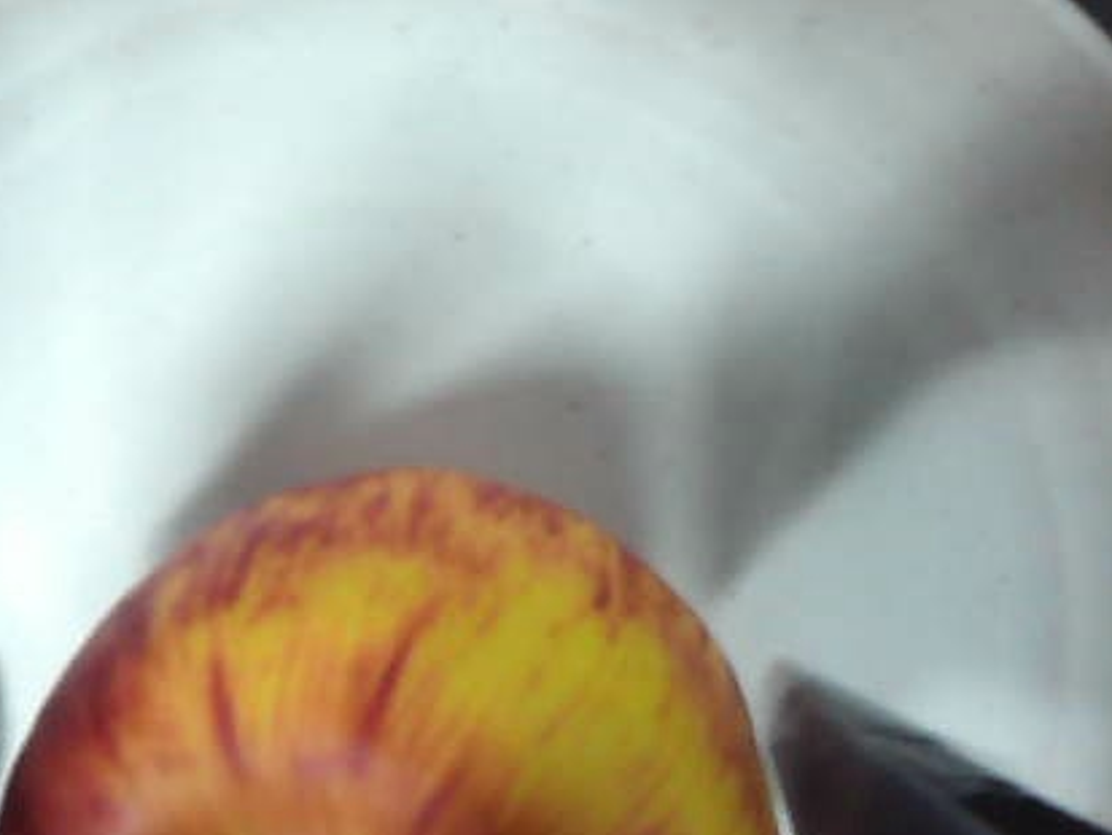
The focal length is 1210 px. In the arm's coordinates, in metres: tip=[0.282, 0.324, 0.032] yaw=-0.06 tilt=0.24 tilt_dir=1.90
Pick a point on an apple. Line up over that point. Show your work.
Apple: at (386, 804)
Spot straight below the gripper: (389, 697)
Offset right in the picture ≈ 0.004 m
Offset up in the picture ≈ 0.009 m, ignoring height (the point only appears below the landing spot because of the viewpoint)
Picture right, in the arm's axes = (cos(yaw), sin(yaw)) = (cos(-0.06), sin(-0.06)) = (0.998, -0.060)
Picture up, in the arm's axes = (-sin(yaw), cos(yaw)) = (0.060, 0.998)
Move = offset right × picture right + offset up × picture up = 0.004 × (0.998, -0.060) + 0.009 × (0.060, 0.998) = (0.005, 0.009) m
Target = tip + move = (0.282, 0.324) + (0.005, 0.009) = (0.287, 0.333) m
Length of the move = √(0.005² + 0.009²) = 0.010 m
Already lined up (within 0.02 m)? 0.010 < 0.02, so yes
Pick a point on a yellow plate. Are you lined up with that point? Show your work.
Yellow plate: at (316, 173)
Spot straight below the gripper: (389, 697)
Offset right in the picture ≈ -0.009 m
Offset up in the picture ≈ 0.057 m
Picture right, in the arm's axes = (cos(yaw), sin(yaw)) = (cos(-0.06), sin(-0.06)) = (0.998, -0.060)
Picture up, in the arm's axes = (-sin(yaw), cos(yaw)) = (0.060, 0.998)
Move = offset right × picture right + offset up × picture up = -0.009 × (0.998, -0.060) + 0.057 × (0.060, 0.998) = (-0.006, 0.057) m
Target = tip + move = (0.282, 0.324) + (-0.006, 0.057) = (0.276, 0.381) m
Length of the move = √((-0.006)² + 0.057²) = 0.057 m
Lined up (within 0.02 m)? 0.057 ≥ 0.02, so no
